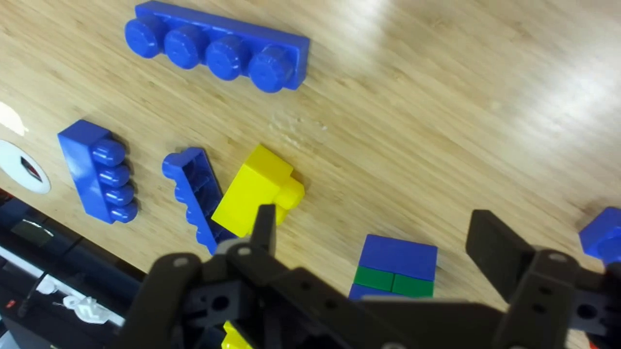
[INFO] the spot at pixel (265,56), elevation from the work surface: 31 mm.
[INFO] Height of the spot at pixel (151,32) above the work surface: 33 mm.
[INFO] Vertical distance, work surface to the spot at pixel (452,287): 0 mm.
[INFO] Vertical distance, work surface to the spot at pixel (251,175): 31 mm.
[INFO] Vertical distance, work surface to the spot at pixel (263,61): 34 mm.
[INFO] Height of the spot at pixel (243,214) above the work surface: 32 mm.
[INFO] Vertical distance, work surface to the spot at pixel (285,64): 26 mm.
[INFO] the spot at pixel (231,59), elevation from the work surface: 37 mm.
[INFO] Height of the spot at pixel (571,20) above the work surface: 0 mm.
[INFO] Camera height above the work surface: 234 mm.
